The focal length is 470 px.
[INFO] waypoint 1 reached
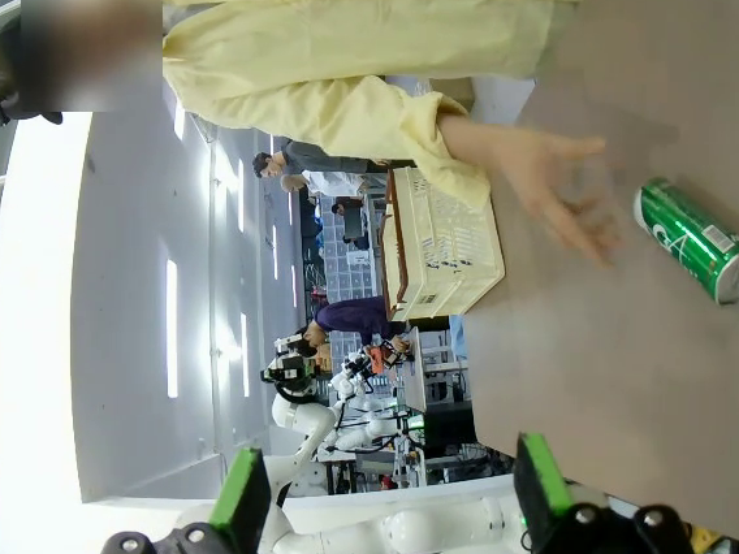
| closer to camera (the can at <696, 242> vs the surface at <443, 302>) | can at <696, 242> |
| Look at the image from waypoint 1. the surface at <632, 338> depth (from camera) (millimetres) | 476 |
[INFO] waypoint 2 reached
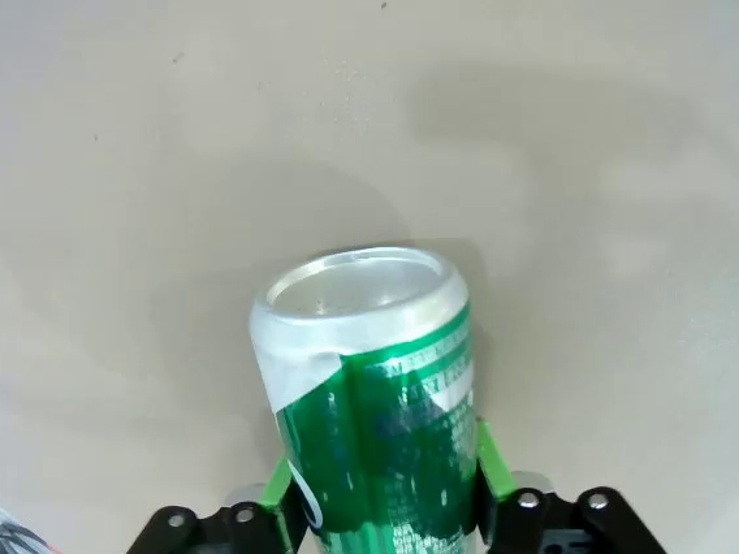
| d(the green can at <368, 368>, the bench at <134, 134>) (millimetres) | 109 |
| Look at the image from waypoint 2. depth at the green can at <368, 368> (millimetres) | 92 |
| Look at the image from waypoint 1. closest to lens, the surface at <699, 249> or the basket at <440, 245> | surface at <699, 249> |
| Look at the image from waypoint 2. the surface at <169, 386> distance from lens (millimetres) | 170 |
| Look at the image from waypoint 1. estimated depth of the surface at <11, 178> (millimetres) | 2160 |
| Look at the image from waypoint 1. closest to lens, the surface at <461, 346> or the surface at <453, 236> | surface at <453, 236> |
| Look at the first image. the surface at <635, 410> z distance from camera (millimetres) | 468 |
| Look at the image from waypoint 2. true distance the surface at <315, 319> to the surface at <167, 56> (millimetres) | 99 |
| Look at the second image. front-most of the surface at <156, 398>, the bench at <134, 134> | bench at <134, 134> |
